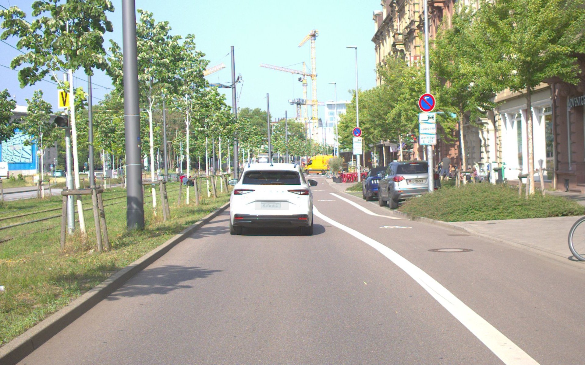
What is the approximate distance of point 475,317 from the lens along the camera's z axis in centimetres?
1036

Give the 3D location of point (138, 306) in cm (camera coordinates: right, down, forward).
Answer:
(-164, 137, 1124)

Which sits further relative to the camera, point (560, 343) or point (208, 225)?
point (208, 225)

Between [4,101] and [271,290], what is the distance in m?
37.7

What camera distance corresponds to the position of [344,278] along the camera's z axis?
13873mm

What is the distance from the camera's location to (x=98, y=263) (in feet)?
50.7

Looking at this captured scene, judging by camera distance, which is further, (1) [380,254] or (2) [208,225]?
(2) [208,225]

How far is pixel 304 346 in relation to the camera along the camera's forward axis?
8.73 meters

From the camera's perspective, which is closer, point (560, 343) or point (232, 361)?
point (232, 361)

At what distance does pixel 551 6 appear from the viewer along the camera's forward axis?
26777 mm

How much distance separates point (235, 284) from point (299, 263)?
2.98 metres

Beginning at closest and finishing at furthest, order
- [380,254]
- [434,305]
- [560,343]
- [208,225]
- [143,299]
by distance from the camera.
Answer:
[560,343], [434,305], [143,299], [380,254], [208,225]

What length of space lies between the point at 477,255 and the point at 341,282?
14.9 ft

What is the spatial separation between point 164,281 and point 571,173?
30515 millimetres

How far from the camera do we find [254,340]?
29.5ft

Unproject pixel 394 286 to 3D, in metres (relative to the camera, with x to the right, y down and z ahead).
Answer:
(1.29, 1.33, 12.90)

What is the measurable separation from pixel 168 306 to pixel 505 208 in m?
16.8

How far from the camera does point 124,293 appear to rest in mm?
12461

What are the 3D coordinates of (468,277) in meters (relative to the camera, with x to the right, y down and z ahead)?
(2.37, 1.31, 13.92)

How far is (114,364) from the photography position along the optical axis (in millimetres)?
8042

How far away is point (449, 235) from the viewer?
2258 cm

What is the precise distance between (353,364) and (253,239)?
13.5 m

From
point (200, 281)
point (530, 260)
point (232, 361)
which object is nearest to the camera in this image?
point (232, 361)
